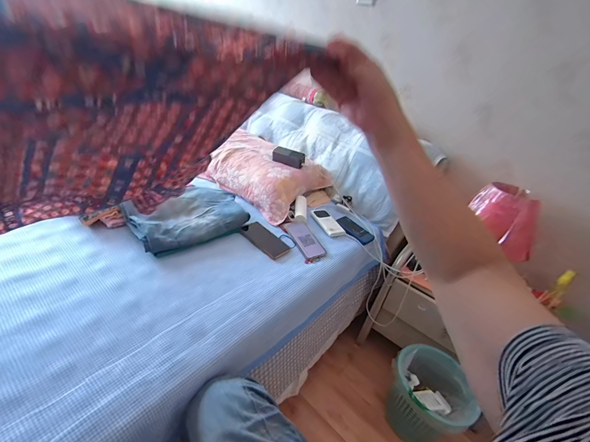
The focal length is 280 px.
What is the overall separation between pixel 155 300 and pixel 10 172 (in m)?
0.37

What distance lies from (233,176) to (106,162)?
2.174ft

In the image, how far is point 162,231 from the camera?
2.546 feet

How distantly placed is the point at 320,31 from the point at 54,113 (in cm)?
164.7

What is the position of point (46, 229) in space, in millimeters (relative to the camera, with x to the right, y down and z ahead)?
(-649, 21, 728)

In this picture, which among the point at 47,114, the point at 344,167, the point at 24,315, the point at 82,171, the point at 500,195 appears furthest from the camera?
the point at 344,167

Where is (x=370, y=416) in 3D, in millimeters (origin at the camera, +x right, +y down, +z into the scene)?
(267, 687, 979)

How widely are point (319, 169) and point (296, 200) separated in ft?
0.55

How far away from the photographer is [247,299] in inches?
26.99

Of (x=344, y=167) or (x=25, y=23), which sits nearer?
(x=25, y=23)

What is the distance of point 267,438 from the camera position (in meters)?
0.46

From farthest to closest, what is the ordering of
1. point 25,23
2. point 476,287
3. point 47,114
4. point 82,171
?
point 82,171 > point 476,287 > point 47,114 > point 25,23

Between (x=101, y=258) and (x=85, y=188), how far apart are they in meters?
0.31

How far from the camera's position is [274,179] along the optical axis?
0.98 m

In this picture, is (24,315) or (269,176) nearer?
(24,315)

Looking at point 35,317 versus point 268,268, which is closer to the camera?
point 35,317

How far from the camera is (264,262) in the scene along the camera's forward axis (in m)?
0.81

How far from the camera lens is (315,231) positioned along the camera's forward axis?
3.166ft

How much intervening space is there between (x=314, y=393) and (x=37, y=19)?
1135mm

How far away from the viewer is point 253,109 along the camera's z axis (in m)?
0.41

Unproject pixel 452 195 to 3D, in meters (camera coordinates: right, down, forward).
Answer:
(0.187, -0.031, 0.332)

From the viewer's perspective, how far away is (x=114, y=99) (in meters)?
0.30

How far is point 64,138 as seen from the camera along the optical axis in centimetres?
33.4
